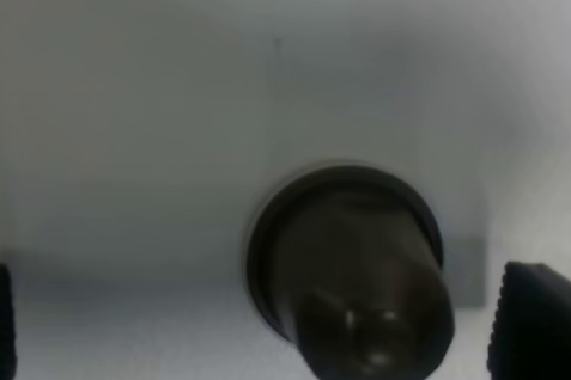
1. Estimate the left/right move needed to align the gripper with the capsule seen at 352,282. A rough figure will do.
1 centimetre to the right
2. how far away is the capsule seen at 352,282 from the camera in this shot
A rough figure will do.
10 centimetres
